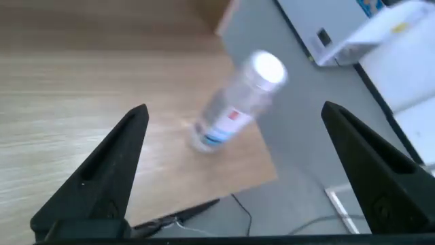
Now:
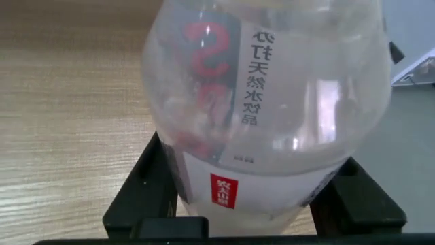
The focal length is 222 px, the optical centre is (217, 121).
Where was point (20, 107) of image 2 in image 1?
[87, 84]
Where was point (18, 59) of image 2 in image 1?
[75, 55]
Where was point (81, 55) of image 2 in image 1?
[109, 51]
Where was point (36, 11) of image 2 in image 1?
[73, 22]
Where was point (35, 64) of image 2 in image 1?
[85, 58]
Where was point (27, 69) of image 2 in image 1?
[82, 61]
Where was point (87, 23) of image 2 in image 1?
[106, 29]
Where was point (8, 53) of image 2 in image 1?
[68, 52]
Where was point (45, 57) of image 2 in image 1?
[89, 53]
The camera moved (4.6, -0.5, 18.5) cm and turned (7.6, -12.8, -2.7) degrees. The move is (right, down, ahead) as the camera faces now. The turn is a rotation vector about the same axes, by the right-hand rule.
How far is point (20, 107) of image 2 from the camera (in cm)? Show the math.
Same point in image 1: (87, 84)
Lens distortion: small
Without the rotation = (87, 84) rotated by (-7.6, 12.8, 2.7) degrees = (149, 112)
Shift in x = 149 − 20 = 129 px
Pixels from centre = 149 − 217 = -68 px
Depth = (focal length × move right − pixels from centre × move ahead) / shift = (222 × 4.6 − (-68) × 18.5) / 129 = (1021.2 − (-1258)) / 129 = 2279.2 / 129 = 17.7 cm
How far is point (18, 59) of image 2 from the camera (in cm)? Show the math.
Same point in image 1: (75, 55)
Lens distortion: small
Without the rotation = (75, 55) rotated by (-7.6, 12.8, 2.7) degrees = (142, 86)
Shift in x = 142 − 18 = 124 px
Pixels from centre = 142 − 217 = -75 px
Depth = (focal length × move right − pixels from centre × move ahead) / shift = (222 × 4.6 − (-75) × 18.5) / 124 = (1021.2 − (-1387.5)) / 124 = 2408.7 / 124 = 19.4 cm
